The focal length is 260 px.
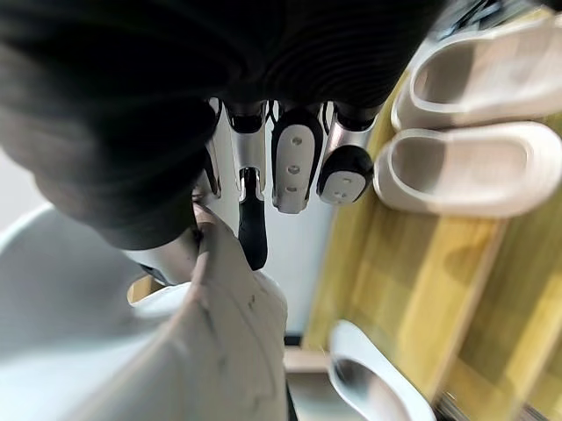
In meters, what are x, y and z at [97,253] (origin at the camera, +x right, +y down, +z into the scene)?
(-0.077, 0.014, 0.115)

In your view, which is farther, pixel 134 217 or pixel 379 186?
pixel 379 186

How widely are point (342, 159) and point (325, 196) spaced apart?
0.070 ft

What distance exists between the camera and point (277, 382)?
0.283ft

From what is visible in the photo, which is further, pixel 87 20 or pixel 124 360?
pixel 124 360

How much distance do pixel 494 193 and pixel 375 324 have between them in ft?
0.932

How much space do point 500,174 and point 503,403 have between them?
363 mm

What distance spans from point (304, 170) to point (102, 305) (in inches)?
4.25

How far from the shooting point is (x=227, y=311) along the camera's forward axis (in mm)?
78

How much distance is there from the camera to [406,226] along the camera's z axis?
39.8 centimetres

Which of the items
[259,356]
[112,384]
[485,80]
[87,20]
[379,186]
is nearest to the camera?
[87,20]

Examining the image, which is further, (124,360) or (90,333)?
(90,333)

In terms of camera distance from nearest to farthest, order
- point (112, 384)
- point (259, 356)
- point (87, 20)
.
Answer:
point (87, 20) < point (112, 384) < point (259, 356)

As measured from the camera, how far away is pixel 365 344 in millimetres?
424

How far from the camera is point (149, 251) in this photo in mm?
72

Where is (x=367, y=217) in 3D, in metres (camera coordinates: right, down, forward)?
(0.173, -0.005, 0.497)

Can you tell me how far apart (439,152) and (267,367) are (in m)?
0.322

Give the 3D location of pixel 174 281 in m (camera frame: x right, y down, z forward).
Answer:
(-0.033, 0.020, 0.087)

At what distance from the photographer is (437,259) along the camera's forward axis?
1.108ft

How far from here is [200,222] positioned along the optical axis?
92mm

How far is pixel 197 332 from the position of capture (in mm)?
66

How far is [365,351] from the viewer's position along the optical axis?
1.357 ft

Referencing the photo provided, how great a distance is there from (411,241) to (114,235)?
400mm
